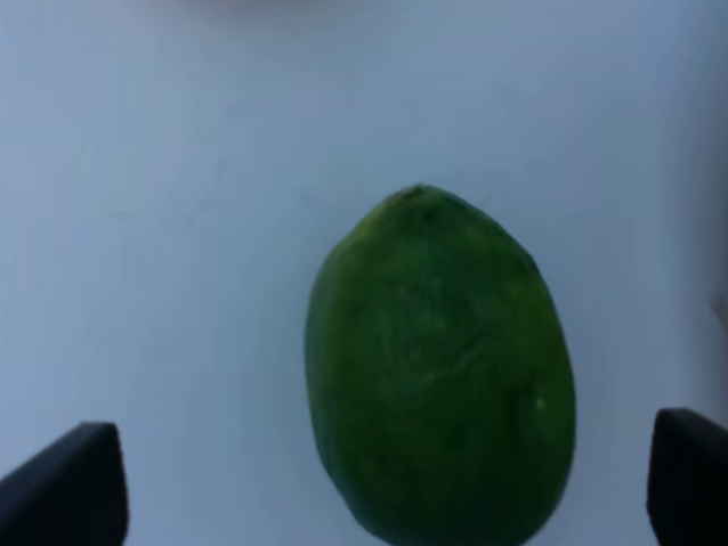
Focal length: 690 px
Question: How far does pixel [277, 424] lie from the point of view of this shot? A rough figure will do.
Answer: 21cm from the camera.

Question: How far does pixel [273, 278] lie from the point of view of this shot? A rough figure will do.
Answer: 20cm from the camera.

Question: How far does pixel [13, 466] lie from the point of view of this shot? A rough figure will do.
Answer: 19cm from the camera.

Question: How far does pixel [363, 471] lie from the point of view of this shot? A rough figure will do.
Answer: 14cm from the camera.

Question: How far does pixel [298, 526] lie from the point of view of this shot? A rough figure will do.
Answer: 21cm from the camera.

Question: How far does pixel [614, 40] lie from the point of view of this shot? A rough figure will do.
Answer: 21cm from the camera.

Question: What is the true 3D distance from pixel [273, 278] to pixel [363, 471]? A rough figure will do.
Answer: My estimate is 7cm.

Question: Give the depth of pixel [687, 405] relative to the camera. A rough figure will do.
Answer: Somewhere near 23cm.

